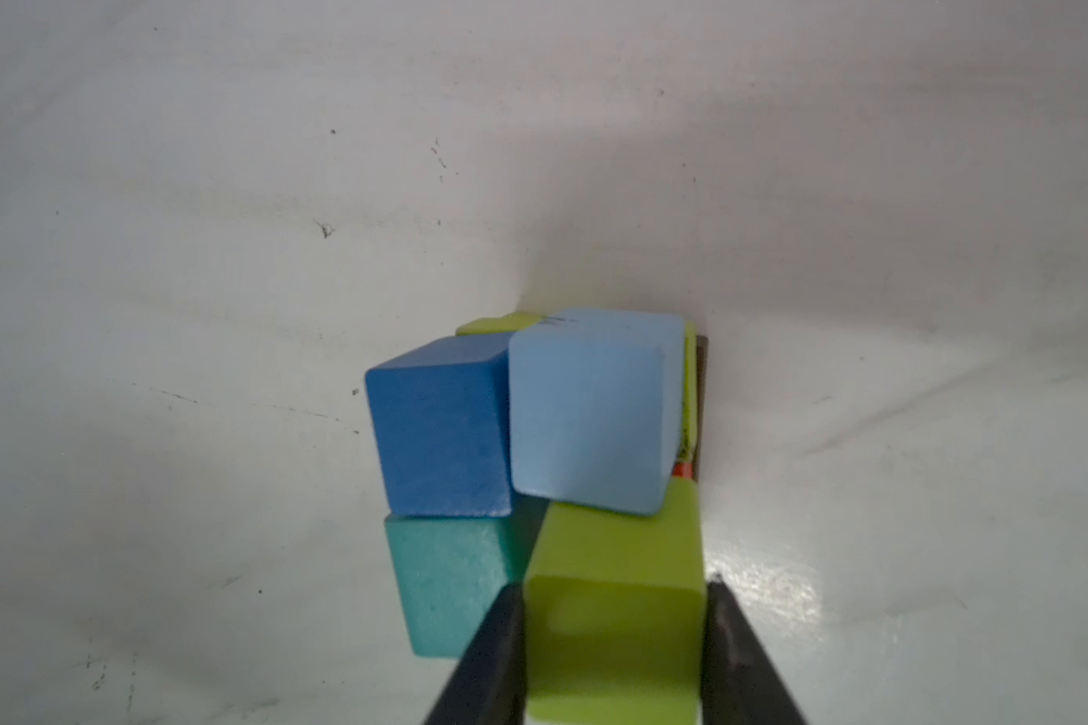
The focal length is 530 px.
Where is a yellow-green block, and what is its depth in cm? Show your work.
Location: (612, 626)
Edge pixels: (525, 610), (706, 605)
Apparent span = sqrt((706 - 525)^2 + (610 - 605)^2) = 181 px
Real span ≈ 2.9 cm
Depth = focal length * real span / apparent span = 530 * 2.9 / 181 = 8.5 cm
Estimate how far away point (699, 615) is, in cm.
8.4
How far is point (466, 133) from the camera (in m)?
0.158
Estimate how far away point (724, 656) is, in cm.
7.5
